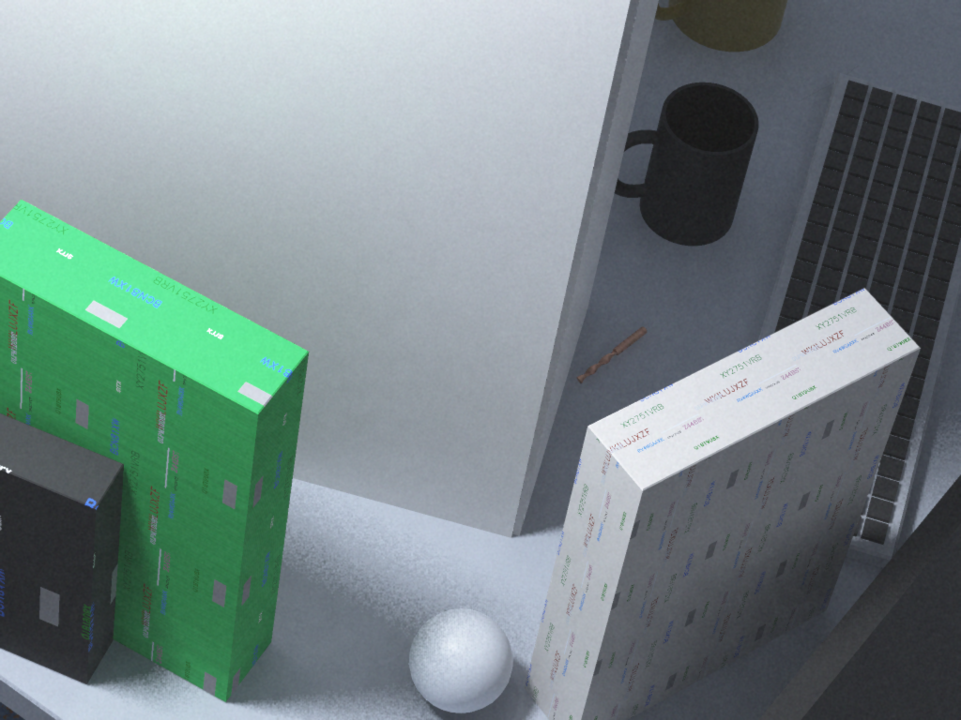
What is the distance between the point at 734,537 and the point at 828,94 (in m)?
0.586

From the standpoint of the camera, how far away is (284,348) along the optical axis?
1936 mm

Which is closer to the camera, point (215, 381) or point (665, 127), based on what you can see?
point (215, 381)

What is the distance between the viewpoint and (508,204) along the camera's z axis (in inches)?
78.77

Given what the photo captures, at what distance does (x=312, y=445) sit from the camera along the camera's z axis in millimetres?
2228

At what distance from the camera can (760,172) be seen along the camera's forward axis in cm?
248.7

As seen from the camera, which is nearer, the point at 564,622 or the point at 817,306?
the point at 564,622

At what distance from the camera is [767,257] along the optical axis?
2.435 meters

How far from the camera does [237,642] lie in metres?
2.101

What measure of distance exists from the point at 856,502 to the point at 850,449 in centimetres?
7.7

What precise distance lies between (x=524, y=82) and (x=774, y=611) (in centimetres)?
45.6

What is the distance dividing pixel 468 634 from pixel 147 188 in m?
0.347

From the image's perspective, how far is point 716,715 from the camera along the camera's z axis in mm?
2183

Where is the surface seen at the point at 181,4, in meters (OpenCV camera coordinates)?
(-0.173, -0.206, 1.939)

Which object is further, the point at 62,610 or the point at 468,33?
the point at 62,610

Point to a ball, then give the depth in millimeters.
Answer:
[461, 660], 2113 millimeters

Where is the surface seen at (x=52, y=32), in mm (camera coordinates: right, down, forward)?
(-254, -195, 1984)

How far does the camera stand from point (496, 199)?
6.560ft
